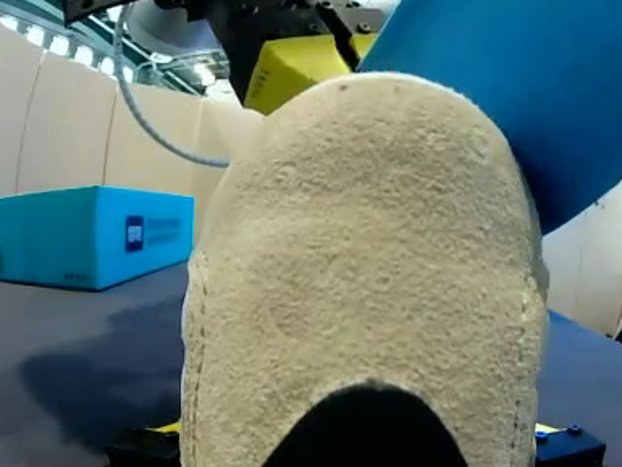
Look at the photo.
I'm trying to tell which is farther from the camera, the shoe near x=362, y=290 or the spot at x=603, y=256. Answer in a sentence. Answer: Out of the shoe near x=362, y=290 and the spot at x=603, y=256, the one further from the camera is the spot at x=603, y=256.
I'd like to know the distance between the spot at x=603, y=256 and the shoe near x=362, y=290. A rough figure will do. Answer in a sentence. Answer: The shoe near x=362, y=290 lies at a distance from the spot at x=603, y=256 of about 297 cm.
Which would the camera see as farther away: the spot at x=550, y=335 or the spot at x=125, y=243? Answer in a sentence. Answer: Looking at the spot at x=550, y=335 and the spot at x=125, y=243, the one further back is the spot at x=125, y=243.
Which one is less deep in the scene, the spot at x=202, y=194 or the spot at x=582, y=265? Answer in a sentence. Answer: Between the spot at x=582, y=265 and the spot at x=202, y=194, the nearer to the camera turns out to be the spot at x=582, y=265.
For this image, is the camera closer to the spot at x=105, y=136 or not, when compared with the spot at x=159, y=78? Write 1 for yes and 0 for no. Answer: 1
